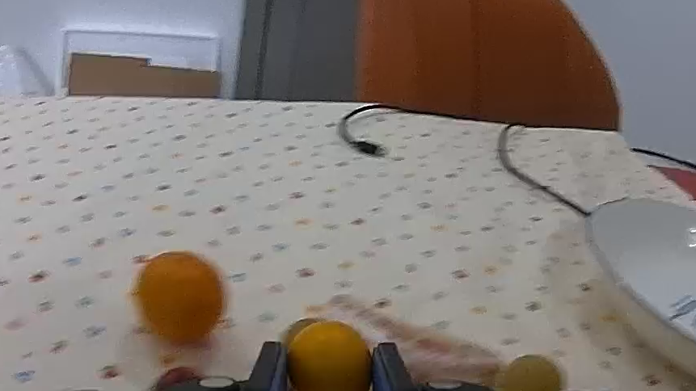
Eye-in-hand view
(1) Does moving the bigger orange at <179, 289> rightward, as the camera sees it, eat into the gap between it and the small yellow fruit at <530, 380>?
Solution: yes
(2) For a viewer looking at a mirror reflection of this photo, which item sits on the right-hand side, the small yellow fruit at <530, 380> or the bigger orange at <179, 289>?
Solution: the bigger orange
